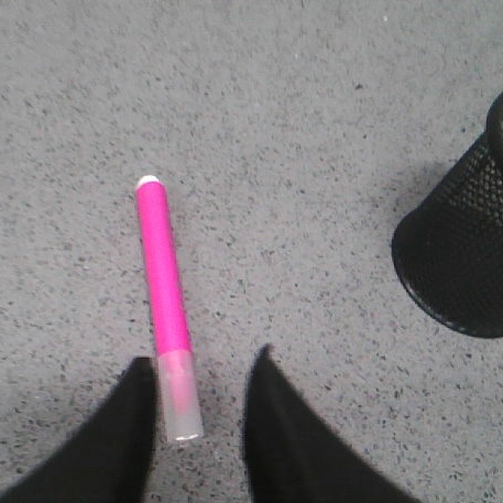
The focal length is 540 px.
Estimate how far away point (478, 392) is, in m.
0.27
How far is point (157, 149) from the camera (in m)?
0.31
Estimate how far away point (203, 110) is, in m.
0.33
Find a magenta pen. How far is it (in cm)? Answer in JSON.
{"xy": [163, 292], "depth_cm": 25.1}
